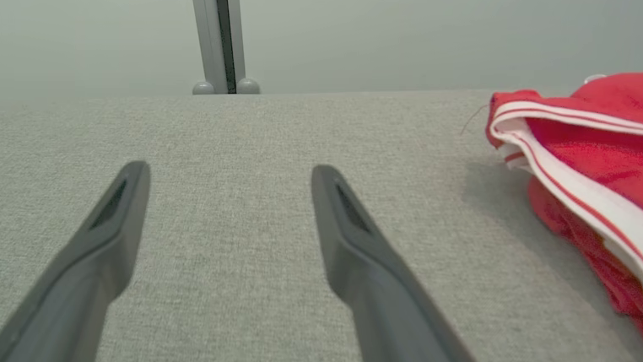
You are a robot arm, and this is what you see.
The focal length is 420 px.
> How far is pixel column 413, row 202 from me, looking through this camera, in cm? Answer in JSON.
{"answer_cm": 26.4}
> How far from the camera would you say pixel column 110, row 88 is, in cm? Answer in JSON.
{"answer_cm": 67.1}
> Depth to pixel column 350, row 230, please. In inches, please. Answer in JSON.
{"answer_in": 3.5}
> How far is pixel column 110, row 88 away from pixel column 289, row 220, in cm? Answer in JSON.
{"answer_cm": 58.5}
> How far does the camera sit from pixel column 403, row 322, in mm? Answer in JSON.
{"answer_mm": 73}
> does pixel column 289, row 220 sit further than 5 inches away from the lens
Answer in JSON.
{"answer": true}
